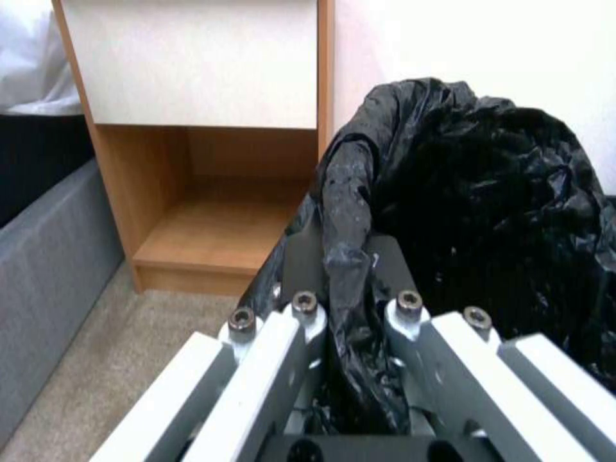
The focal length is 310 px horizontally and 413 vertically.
larger camera distance the surface at (356, 97) or the surface at (157, 117): the surface at (356, 97)
the surface at (364, 230)–the surface at (552, 131) distance: 138 millimeters
less depth (the surface at (552, 131) vs the surface at (462, 19)): the surface at (552, 131)
the surface at (455, 333) to the surface at (303, 56) dist: 403 millimeters
distance from camera to the surface at (303, 56): 427 millimeters
measured depth of the surface at (364, 230): 112 millimeters
